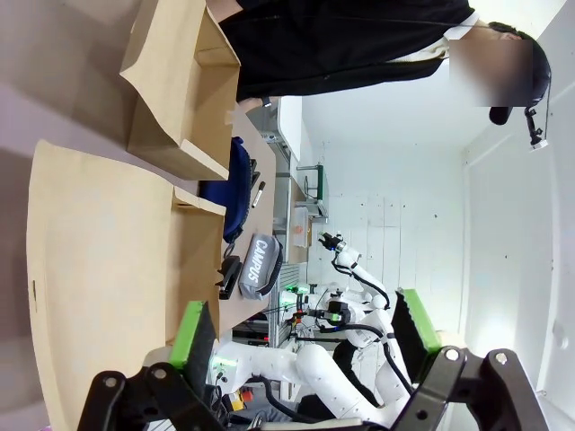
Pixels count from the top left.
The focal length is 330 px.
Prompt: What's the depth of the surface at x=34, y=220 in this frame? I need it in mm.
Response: It's roughly 192 mm from the lens.

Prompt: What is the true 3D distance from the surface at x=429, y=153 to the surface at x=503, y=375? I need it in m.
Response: About 3.761 m, straight-line.

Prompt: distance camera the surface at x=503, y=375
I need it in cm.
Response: Estimated at 7.4 cm.

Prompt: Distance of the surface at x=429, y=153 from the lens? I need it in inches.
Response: Maybe 134.1 in.

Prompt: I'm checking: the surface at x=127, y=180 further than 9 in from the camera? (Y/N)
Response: Y

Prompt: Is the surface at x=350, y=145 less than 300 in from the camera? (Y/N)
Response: Y

